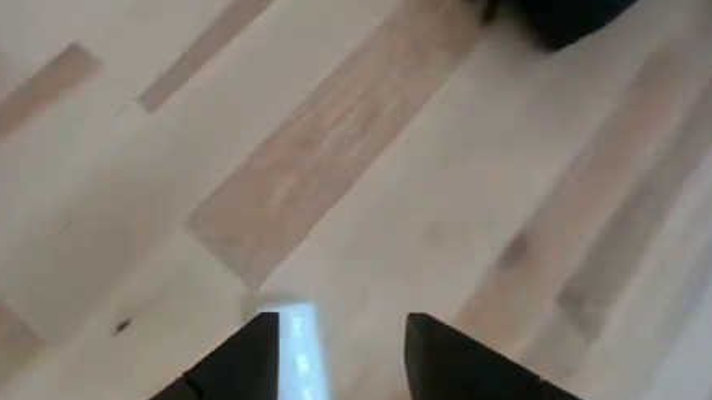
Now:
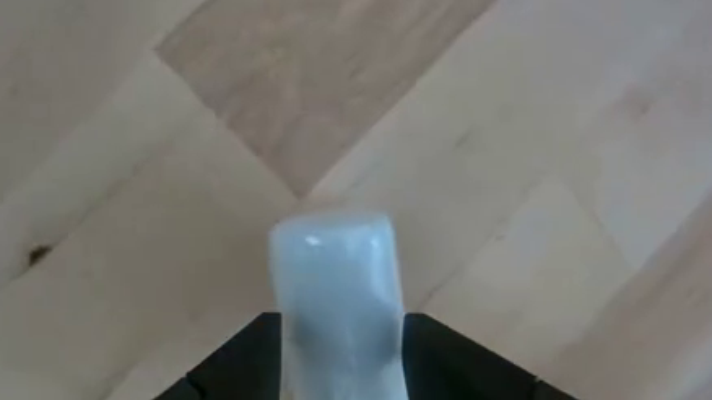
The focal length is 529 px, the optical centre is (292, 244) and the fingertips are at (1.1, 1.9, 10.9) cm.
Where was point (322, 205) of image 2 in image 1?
[268, 294]
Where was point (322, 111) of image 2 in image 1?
[264, 248]
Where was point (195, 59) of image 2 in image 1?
[201, 227]
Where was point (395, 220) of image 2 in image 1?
[312, 301]
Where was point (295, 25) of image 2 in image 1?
[250, 208]
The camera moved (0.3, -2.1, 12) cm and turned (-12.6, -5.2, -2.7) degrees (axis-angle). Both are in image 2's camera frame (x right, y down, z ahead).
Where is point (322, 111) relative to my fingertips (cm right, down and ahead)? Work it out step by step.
Same point in image 1: (264, 248)
Lens distortion: small, but the parallax is too slight for a reliable depth
Estimated depth ≈ 12.5 cm
Right of the camera = (x − centre x) × depth / focal length = (322 − 292) × 12.5 / 529 = 0.7 cm
Down from the camera = (y − centre y) × depth / focal length = (111 − 244) × 12.5 / 529 = -3.1 cm
Offset = (right, down, depth) − fingertips = (0.7, -3.1, 12.5) − (1.1, 1.9, 10.9) = (-0.4, -5.0, 1.6) cm
Is that point where the fingertips would close? no
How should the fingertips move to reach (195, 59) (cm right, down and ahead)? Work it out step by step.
Same point in image 1: (201, 227)
Lens distortion: small
Without the rotation = (201, 227) rotated by (12.6, 5.2, 2.7) degrees = (252, 105)
Shift in x = 252 − 195 = 57 px
Pixels from centre = 252 − 292 = -40 px
Depth = (focal length × move right − pixels from centre × move ahead) / shift = (529 × 0.3 − (-40) × 12) / 57 = (158.7 − (-480)) / 57 = 638.7 / 57 = 11.2 cm
Right of the camera = (x − centre x) × depth / focal length = (195 − 292) × 11.2 / 529 = -2.1 cm
Down from the camera = (y − centre y) × depth / focal length = (59 − 244) × 11.2 / 529 = -3.9 cm
Offset = (right, down, depth) − fingertips = (-2.1, -3.9, 11.2) − (1.1, 1.9, 10.9) = (-3.2, -5.8, 0.3) cm
Is that point where the fingertips would close? no
